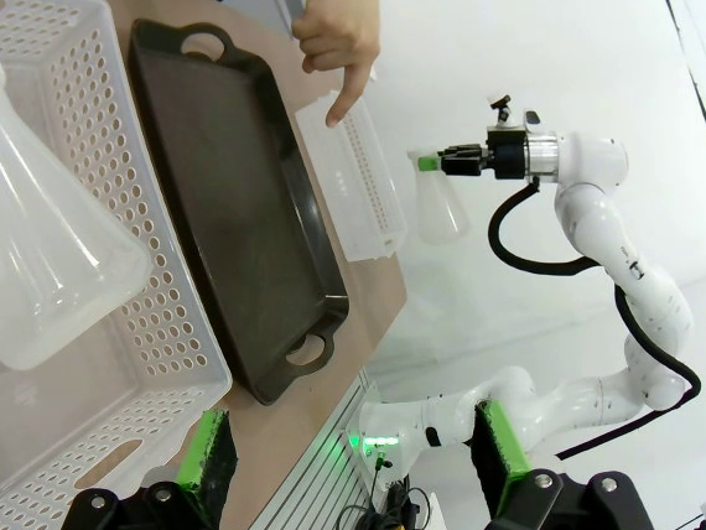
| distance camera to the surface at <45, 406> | 22 cm |
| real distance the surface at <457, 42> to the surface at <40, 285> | 163 cm |
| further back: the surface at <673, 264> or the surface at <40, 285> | The surface at <673, 264> |
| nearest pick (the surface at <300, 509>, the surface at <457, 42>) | The surface at <300, 509> |
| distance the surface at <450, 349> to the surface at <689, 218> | 120 cm |
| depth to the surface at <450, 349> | 196 cm |
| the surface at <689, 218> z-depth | 145 cm |
